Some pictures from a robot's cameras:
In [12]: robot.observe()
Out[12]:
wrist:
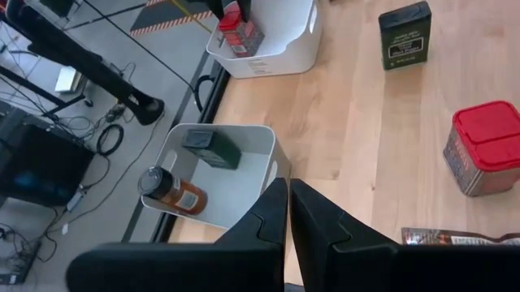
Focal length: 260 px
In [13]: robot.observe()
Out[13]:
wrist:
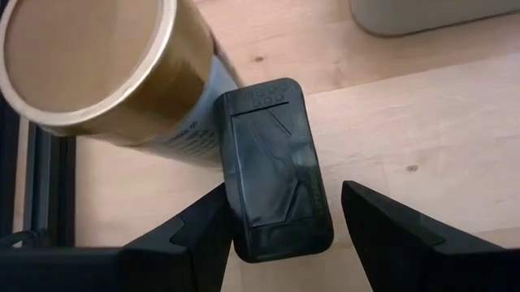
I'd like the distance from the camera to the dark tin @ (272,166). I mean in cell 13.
3.3 inches.

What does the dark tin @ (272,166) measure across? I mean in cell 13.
1.2 inches.

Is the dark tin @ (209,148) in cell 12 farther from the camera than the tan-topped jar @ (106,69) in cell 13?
Yes.

